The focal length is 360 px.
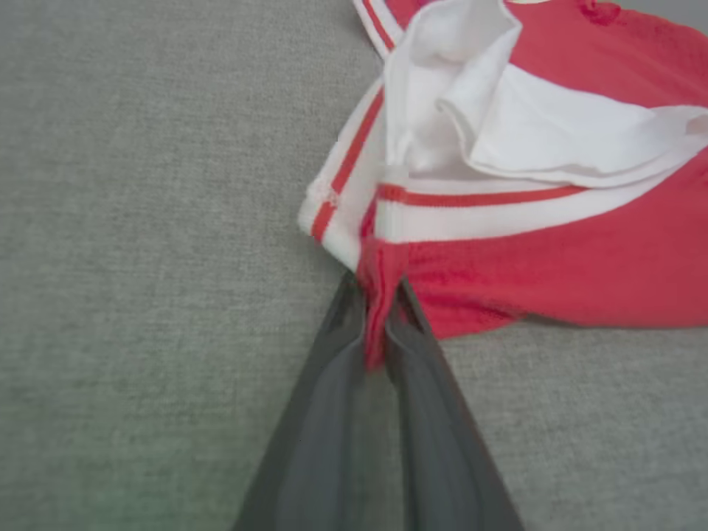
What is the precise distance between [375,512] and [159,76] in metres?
0.16

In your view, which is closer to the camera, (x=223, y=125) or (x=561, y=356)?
(x=561, y=356)

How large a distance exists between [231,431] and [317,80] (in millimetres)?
129

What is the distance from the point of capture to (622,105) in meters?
0.14

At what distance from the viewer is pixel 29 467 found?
7.7cm

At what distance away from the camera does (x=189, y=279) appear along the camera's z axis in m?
0.10

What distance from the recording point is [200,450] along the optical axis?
82 millimetres

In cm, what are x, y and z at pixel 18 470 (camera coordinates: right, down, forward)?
(-6.9, 4.2, 7.7)

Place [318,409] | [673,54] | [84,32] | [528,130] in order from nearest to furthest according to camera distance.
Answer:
[318,409], [528,130], [84,32], [673,54]

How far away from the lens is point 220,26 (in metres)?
0.16

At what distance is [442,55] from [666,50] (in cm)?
22.9

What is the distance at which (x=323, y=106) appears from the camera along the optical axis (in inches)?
5.43

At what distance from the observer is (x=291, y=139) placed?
0.418 ft

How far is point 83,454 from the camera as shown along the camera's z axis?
7.9cm

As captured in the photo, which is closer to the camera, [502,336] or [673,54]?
[502,336]

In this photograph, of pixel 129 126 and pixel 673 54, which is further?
pixel 673 54

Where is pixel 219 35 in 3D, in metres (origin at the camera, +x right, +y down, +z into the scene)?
(-0.057, -0.098, 0.154)

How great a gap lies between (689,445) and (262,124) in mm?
170

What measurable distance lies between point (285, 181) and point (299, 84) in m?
0.05

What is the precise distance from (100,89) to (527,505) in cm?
18.3

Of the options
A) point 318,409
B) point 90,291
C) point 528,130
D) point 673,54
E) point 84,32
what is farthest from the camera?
point 673,54

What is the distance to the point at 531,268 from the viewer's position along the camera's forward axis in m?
0.11

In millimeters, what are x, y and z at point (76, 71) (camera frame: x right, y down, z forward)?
(-100, -70, 132)
